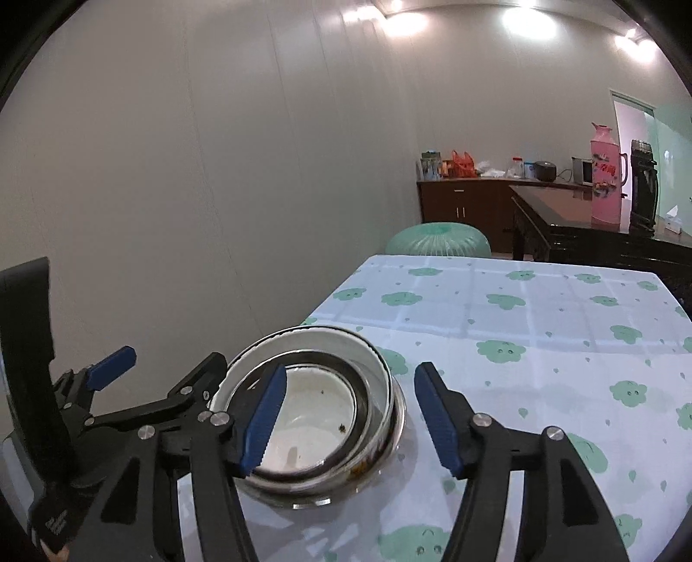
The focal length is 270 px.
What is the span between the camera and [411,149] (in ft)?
7.375

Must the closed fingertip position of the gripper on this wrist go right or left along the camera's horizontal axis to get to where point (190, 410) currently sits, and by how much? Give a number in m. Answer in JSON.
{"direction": "left", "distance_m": 0.075}

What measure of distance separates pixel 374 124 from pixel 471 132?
4.893 feet

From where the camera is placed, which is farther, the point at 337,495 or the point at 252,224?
the point at 252,224

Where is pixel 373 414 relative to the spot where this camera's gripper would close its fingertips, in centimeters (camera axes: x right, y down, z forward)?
(1.6, 4.6, 4.6)

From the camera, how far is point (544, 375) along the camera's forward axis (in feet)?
0.799

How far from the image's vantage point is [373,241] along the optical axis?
1.420 metres

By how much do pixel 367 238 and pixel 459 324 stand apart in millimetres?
1058

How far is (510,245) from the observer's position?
2.266m

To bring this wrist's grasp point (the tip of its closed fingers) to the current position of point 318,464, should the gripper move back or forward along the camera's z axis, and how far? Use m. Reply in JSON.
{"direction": "forward", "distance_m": 0.020}

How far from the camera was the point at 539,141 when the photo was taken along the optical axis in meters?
1.856

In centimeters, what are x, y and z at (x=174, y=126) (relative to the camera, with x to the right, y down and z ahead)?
(-39.1, -38.5, 40.6)

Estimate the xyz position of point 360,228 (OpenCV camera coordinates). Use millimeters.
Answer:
(58, -344, 1276)

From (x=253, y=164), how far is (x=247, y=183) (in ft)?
0.223

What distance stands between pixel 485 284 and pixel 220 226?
1.976 feet

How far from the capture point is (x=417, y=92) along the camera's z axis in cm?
215.5

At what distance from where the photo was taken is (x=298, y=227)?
2.792 ft

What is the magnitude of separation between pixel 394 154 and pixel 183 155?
1665mm

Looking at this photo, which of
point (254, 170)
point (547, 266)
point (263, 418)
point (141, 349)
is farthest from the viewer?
point (254, 170)

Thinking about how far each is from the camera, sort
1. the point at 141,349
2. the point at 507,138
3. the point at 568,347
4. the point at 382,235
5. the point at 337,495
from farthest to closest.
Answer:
1. the point at 507,138
2. the point at 382,235
3. the point at 141,349
4. the point at 568,347
5. the point at 337,495

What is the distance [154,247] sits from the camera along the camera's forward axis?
42.7cm

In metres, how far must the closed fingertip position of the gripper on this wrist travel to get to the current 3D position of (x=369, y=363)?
0.086

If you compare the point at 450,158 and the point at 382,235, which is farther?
the point at 450,158

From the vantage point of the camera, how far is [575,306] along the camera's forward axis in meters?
0.325

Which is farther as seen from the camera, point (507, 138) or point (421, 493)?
point (507, 138)

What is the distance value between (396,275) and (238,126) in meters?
0.585

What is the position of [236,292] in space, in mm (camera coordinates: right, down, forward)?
(-287, -15, 642)
